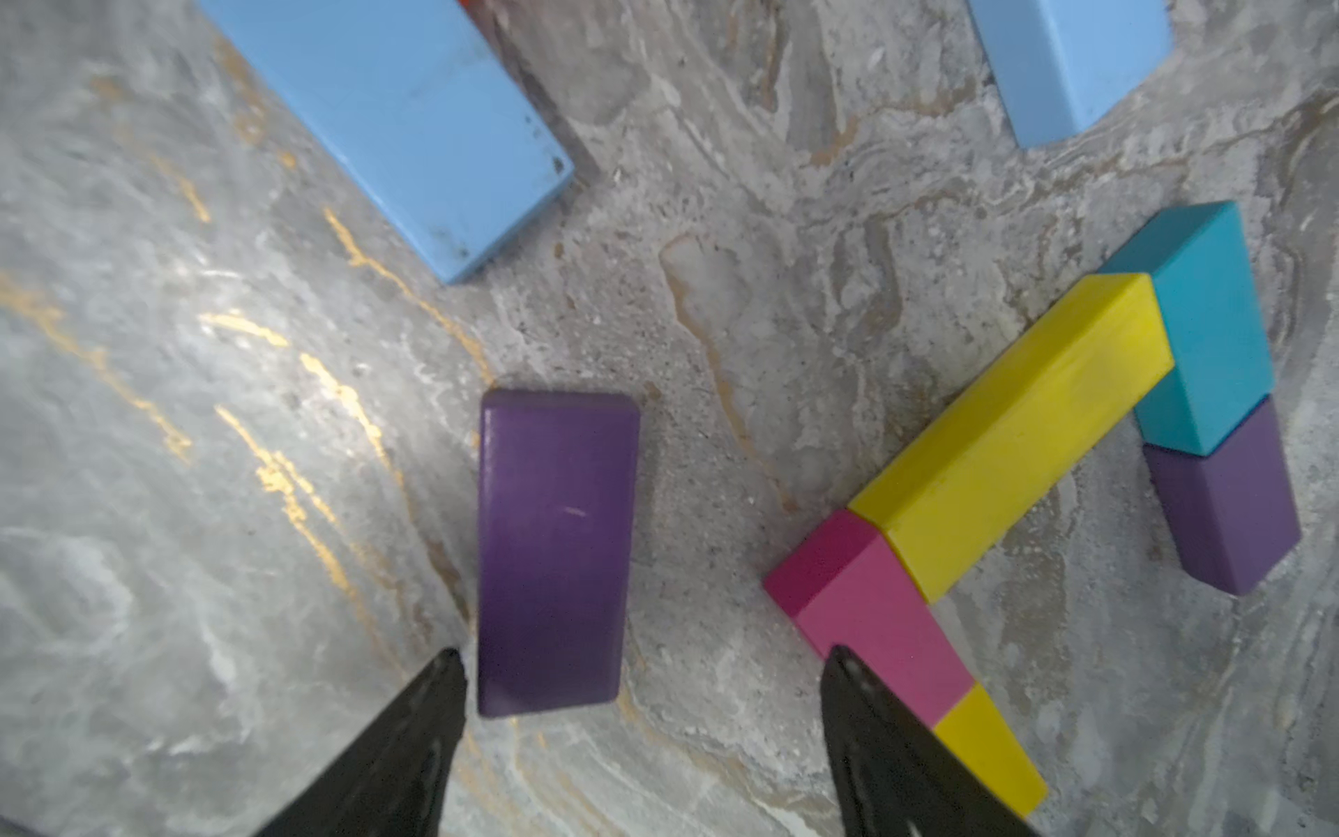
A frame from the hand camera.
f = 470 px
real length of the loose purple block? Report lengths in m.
The real-world length of the loose purple block comes to approximately 0.064m.

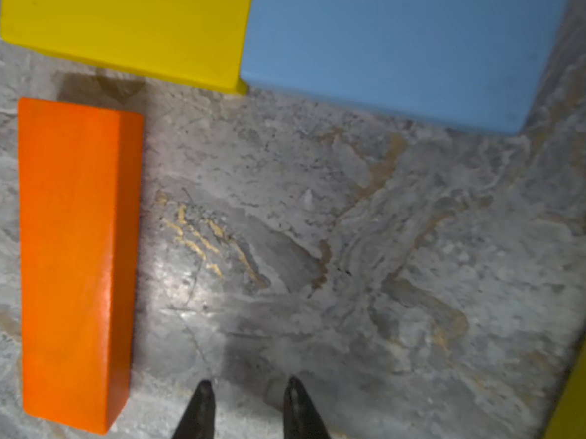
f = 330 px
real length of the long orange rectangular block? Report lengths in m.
The real-world length of the long orange rectangular block comes to approximately 0.088m.

